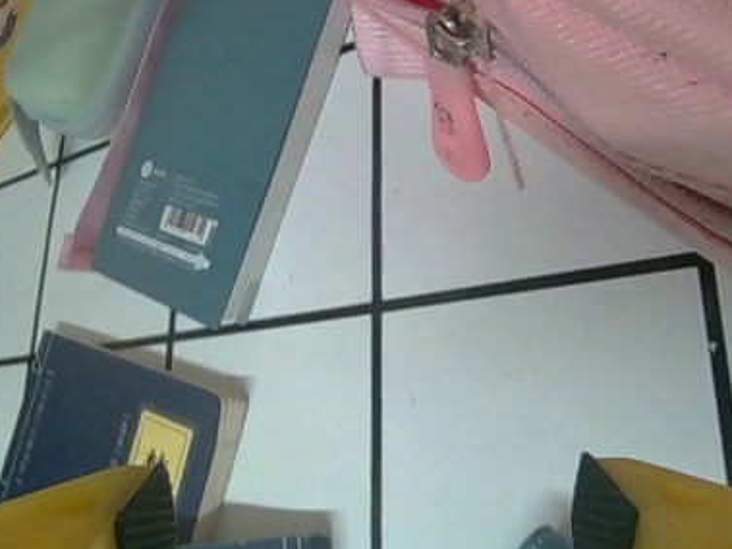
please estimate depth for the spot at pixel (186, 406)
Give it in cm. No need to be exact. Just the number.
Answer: 28
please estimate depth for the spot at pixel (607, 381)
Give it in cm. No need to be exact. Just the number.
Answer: 20
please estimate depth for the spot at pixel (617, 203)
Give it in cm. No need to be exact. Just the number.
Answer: 21
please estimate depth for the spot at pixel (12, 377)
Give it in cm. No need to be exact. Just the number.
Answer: 37
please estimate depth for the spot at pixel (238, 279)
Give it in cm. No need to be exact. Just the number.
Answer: 27
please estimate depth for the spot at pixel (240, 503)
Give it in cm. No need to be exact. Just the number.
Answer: 26
